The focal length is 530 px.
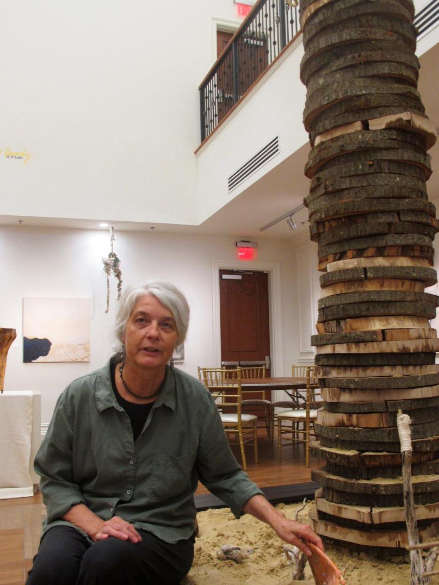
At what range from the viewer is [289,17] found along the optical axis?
19.1 feet

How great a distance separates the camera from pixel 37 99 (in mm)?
7472

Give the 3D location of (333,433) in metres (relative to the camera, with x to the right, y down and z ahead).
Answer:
(0.38, 0.48, 1.77)

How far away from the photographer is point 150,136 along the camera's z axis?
789 centimetres

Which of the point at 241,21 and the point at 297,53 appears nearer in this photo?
the point at 297,53

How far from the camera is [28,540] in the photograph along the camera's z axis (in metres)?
3.13

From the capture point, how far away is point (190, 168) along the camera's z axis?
8.00m

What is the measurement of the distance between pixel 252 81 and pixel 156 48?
2.26 m

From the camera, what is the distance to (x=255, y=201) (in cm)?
698

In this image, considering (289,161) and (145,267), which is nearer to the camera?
(289,161)

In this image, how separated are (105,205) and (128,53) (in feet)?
7.88

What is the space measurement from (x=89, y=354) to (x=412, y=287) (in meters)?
6.67

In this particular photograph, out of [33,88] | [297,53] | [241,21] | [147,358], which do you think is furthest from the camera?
[241,21]

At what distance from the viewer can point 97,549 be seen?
136 cm

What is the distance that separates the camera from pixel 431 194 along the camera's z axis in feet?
21.9

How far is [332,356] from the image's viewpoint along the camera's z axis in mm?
1815

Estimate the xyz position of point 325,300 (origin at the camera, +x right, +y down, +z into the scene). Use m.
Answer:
(0.37, 0.03, 1.86)

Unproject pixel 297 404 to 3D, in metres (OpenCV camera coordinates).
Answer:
(0.96, 1.38, 6.47)

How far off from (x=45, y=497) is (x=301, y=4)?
6.49ft

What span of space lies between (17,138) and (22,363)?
122 inches

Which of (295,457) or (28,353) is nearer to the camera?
(295,457)

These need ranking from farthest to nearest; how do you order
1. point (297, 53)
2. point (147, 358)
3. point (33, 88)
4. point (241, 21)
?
point (241, 21), point (33, 88), point (297, 53), point (147, 358)

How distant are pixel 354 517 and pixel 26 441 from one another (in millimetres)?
3320
